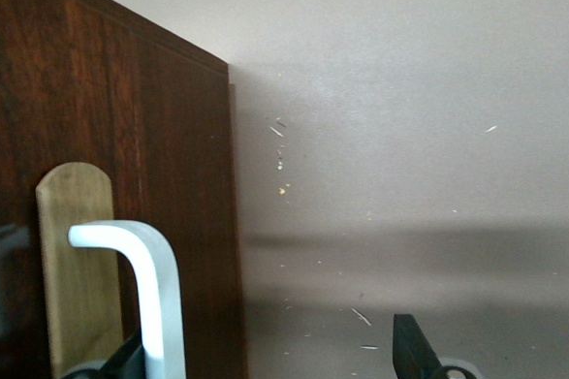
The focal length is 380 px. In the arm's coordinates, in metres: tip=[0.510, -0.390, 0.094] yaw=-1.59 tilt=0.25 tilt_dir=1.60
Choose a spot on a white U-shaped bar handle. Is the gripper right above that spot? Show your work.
White U-shaped bar handle: at (137, 239)
Where the gripper would land: (329, 259)
Offset right in the image ≈ -0.035 m
Offset up in the image ≈ 0.048 m
Image right, in the arm's axes = (cos(yaw), sin(yaw)) = (cos(-1.59), sin(-1.59)) = (-0.019, -1.000)
Image up, in the arm's axes = (-sin(yaw), cos(yaw)) = (1.000, -0.019)
Move = offset right · image right + offset up · image up = -0.035 · (-0.019, -1.000) + 0.048 · (1.000, -0.019) = (0.049, 0.034) m
Goal = tip + move = (0.510, -0.390) + (0.049, 0.034) = (0.559, -0.356) m
Length of the move = √(0.049² + 0.034²) = 0.060 m
Lined up (within 0.02 m)? 0.060 ≥ 0.02, so no
